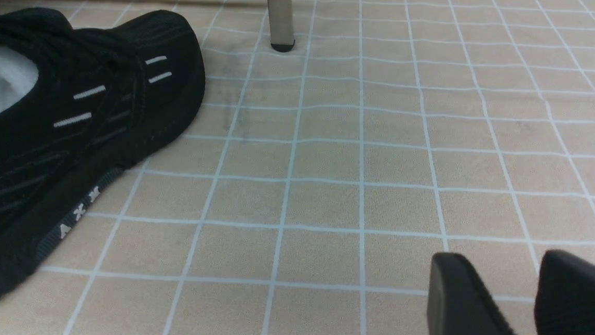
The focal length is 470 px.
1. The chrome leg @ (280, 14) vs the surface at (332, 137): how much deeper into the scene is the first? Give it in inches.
3.1
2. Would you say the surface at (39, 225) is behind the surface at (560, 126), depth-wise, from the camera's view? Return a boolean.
False
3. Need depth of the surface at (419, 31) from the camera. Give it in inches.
18.5
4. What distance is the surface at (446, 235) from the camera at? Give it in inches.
10.8
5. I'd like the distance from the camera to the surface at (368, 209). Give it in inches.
11.5
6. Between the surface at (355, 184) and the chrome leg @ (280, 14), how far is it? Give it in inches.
7.7
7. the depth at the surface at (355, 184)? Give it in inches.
12.2
